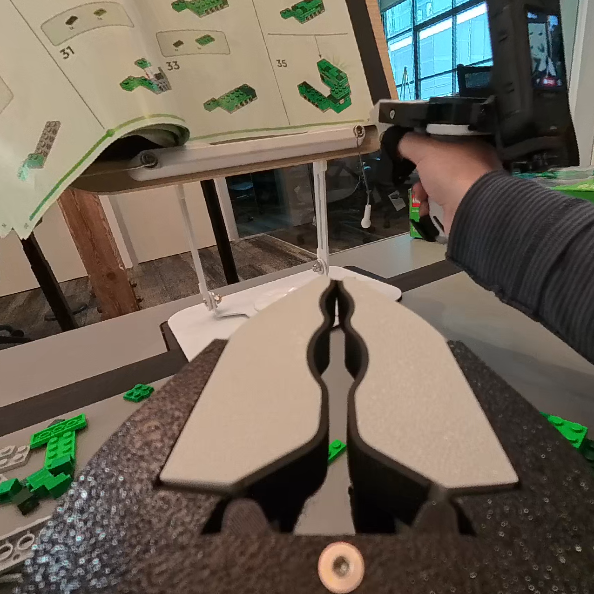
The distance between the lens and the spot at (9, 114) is 0.265 m.
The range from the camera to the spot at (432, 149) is 0.275 m.
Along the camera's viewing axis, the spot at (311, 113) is 0.351 m out.
